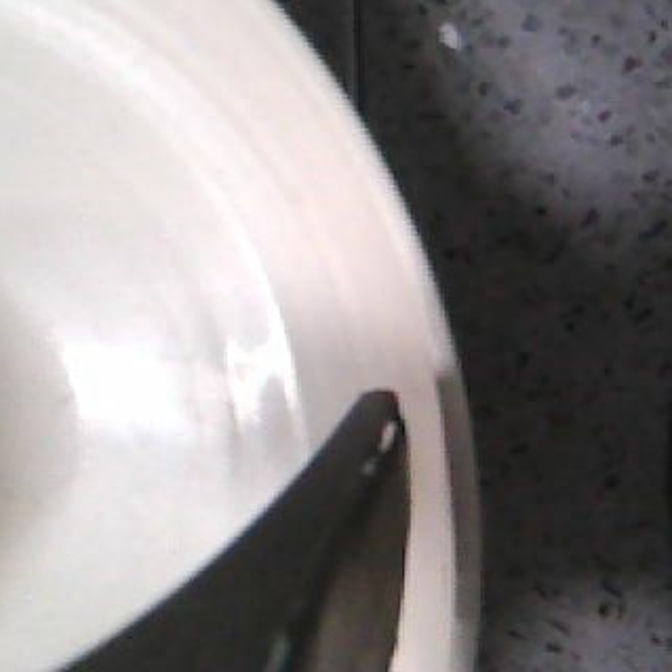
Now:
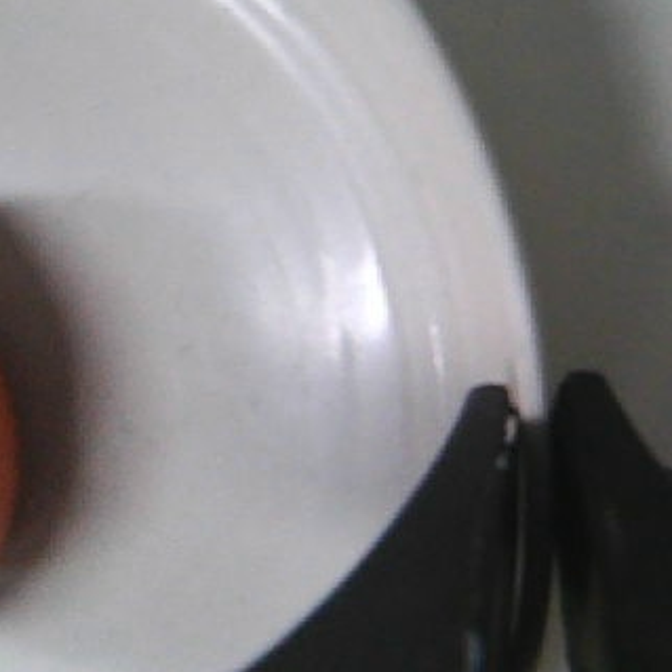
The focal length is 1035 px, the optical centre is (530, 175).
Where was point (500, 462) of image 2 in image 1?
on the gripper
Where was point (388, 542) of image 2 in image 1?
on the gripper
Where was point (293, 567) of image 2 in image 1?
out of view
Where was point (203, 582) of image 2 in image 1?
out of view
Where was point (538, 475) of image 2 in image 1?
on the gripper
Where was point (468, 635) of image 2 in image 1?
on the gripper
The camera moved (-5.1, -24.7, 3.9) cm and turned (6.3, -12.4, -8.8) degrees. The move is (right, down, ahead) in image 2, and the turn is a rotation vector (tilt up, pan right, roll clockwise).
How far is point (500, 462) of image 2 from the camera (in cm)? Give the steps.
Match in image 1: it moves with the camera, so can't triangulate
Depth by eye ≈ 9.4 cm
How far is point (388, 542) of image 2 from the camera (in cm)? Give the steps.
Match in image 1: it moves with the camera, so can't triangulate
Depth by eye ≈ 8.2 cm
